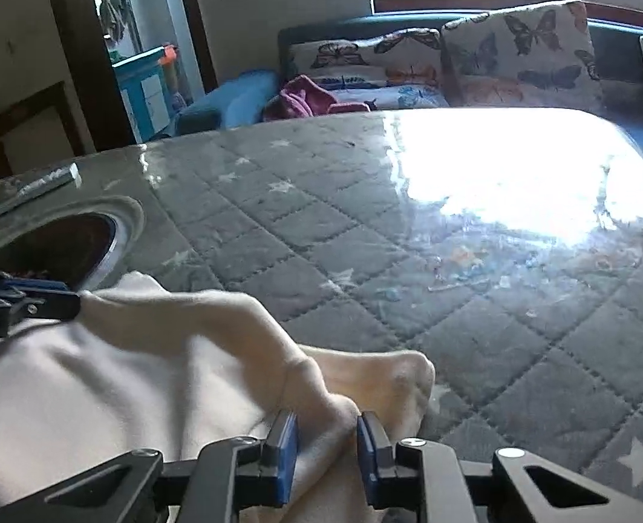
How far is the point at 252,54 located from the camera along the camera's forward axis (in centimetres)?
192.9

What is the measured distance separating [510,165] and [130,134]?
264.5 cm

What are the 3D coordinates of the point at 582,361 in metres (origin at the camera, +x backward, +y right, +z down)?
(-0.186, 0.125, 0.045)

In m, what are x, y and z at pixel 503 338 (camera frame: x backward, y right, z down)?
(-0.208, 0.090, 0.037)

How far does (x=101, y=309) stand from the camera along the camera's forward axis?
24.6 cm

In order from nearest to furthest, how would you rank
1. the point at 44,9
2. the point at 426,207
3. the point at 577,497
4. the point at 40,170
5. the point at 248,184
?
the point at 577,497 → the point at 426,207 → the point at 248,184 → the point at 40,170 → the point at 44,9

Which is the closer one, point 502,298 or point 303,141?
point 502,298

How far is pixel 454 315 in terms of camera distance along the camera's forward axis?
0.228 m

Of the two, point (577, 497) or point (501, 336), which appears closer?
point (577, 497)

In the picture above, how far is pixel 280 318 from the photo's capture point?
248 mm

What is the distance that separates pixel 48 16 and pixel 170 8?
194.8cm

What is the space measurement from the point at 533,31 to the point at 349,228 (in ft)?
5.334

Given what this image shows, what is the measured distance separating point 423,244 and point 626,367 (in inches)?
5.85

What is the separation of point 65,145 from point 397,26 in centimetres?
190.7

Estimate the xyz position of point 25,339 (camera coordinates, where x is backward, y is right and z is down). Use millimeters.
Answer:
(-219, -173, 41)

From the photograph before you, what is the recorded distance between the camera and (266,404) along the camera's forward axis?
164 mm

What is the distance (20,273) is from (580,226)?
1.616 ft

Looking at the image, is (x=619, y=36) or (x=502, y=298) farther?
(x=619, y=36)

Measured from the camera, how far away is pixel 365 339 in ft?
0.730

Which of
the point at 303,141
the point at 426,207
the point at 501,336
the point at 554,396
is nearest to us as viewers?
the point at 554,396

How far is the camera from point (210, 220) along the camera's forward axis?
368 millimetres

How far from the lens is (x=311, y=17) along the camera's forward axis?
179.9 centimetres

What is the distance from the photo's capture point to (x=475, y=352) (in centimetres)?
20.5
